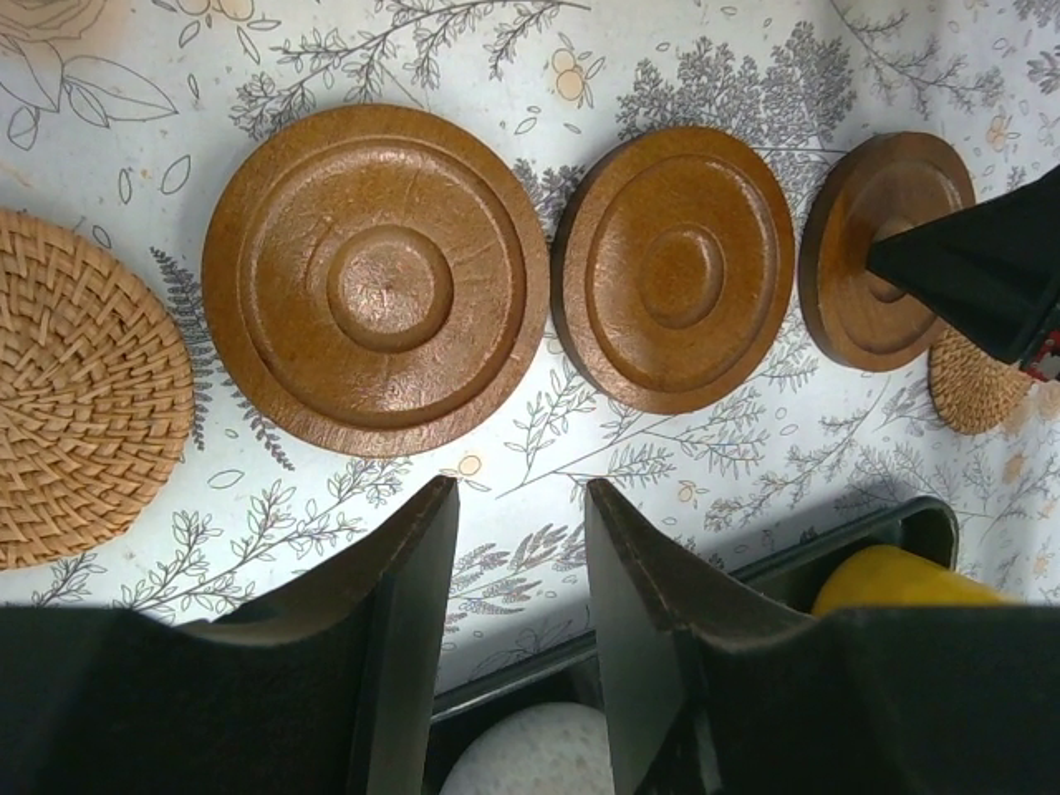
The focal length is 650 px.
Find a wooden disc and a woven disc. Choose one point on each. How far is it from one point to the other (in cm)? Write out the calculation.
Wooden disc: at (376, 257), depth ≈ 20.2 cm
Woven disc: at (93, 356), depth ≈ 17.5 cm
Offset across the image ≈ 7.9 cm
Depth offset = 20.2 - 17.5 = 2.7 cm
Straight-line distance = √(offset across the image² + depth offset²) = √(7.9² + 2.7²) = 8.3 cm
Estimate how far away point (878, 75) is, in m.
0.278
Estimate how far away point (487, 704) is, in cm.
26.8
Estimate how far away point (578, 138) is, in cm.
22.7
